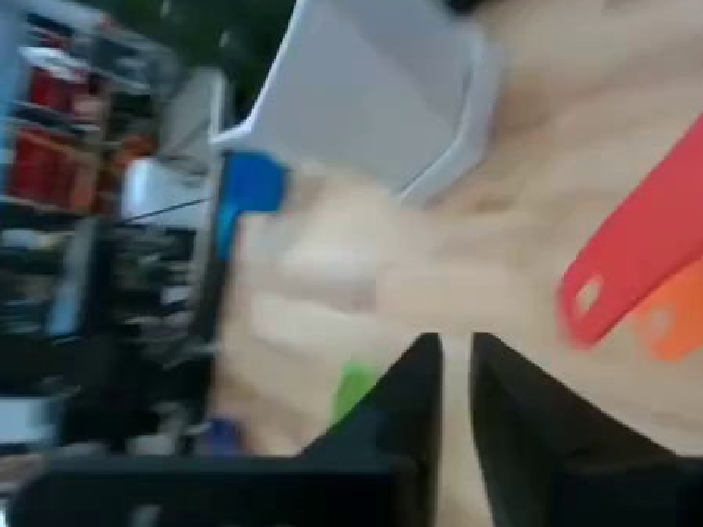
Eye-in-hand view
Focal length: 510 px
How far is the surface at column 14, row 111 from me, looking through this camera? 162.0 in
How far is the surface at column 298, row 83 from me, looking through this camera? 10.2 in
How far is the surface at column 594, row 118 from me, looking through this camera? 9.8 in
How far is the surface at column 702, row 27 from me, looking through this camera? 8.2 in
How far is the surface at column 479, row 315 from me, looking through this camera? 11.7 in
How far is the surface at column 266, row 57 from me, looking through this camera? 11.0 in
